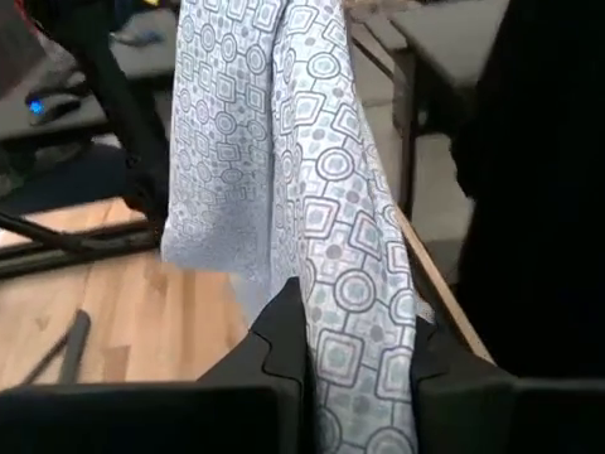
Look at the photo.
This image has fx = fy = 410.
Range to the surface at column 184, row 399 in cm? 3.4 centimetres.
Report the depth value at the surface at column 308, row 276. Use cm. 7.9 centimetres.
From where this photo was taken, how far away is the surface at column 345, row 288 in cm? 7.5 centimetres.
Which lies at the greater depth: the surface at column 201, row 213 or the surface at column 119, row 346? The surface at column 119, row 346.
